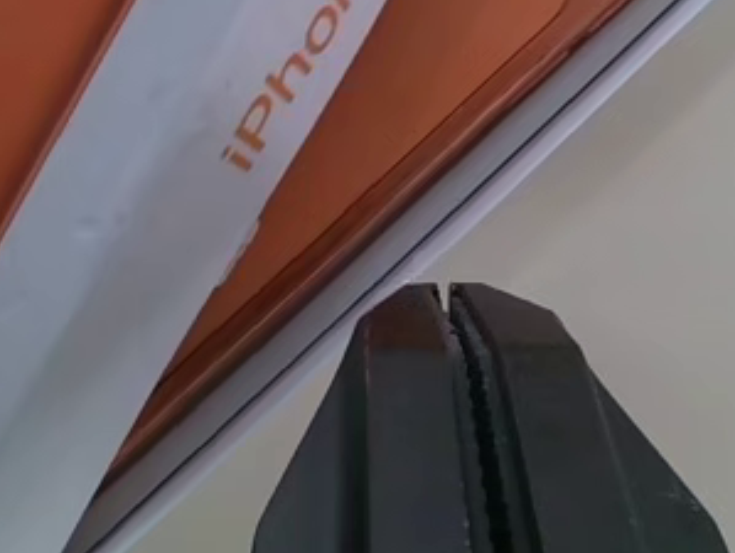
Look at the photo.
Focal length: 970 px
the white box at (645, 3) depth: 12.7 cm
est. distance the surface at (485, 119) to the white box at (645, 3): 2.9 cm
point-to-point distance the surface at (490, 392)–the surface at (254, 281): 4.6 cm
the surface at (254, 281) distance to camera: 11.4 cm
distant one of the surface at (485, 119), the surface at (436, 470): the surface at (485, 119)
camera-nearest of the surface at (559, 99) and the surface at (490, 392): the surface at (490, 392)
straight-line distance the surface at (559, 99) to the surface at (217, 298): 5.1 cm
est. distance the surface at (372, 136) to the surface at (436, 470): 5.8 cm
